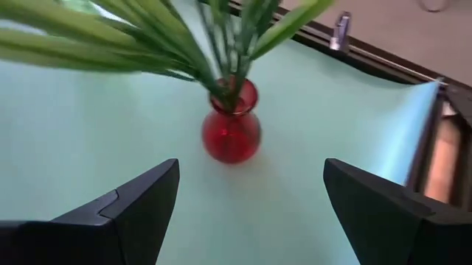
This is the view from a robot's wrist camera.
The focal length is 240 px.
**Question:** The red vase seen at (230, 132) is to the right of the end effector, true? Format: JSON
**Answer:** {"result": false}

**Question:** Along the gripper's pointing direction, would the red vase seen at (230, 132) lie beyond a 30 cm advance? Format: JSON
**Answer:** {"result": false}

